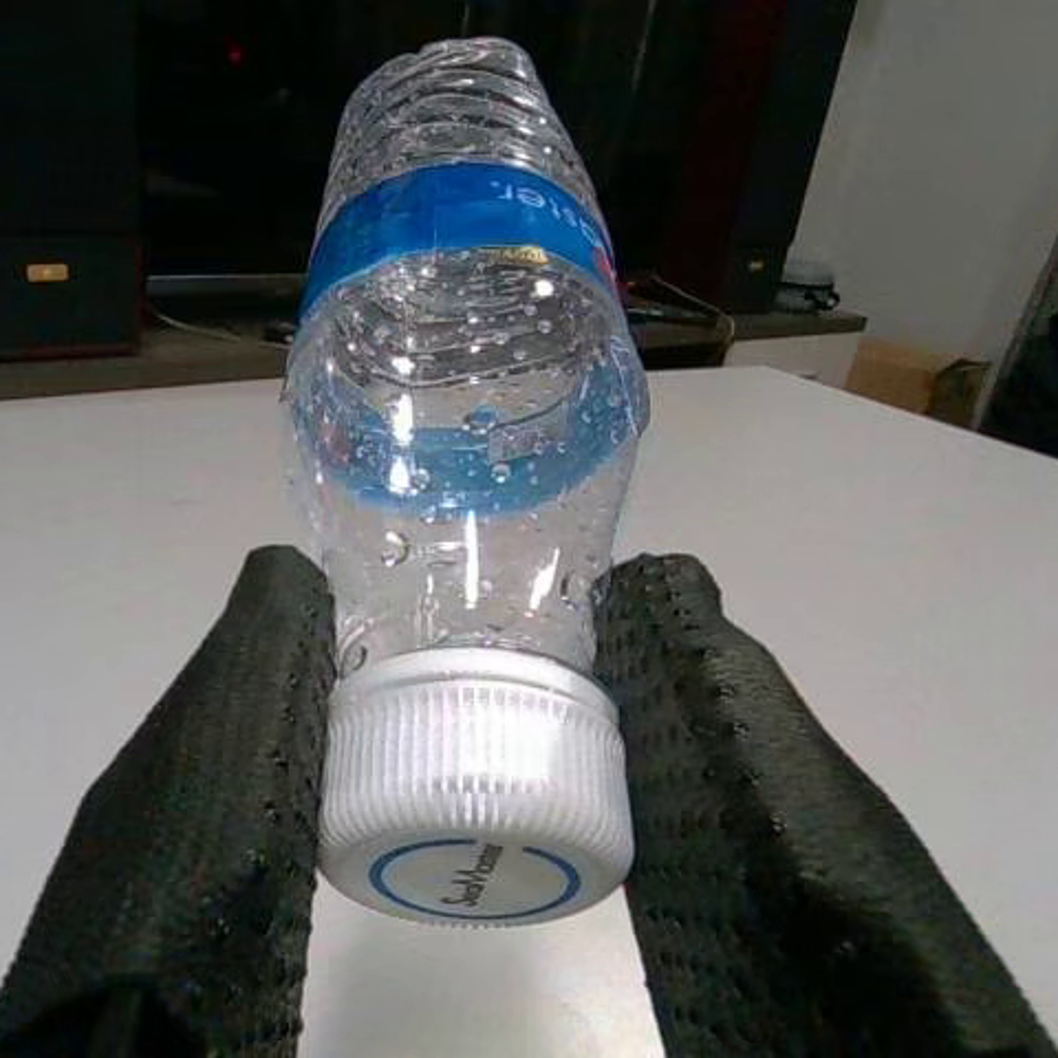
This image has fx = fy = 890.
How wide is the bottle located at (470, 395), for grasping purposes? 0.043 metres.
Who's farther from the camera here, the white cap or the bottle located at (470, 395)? The bottle.
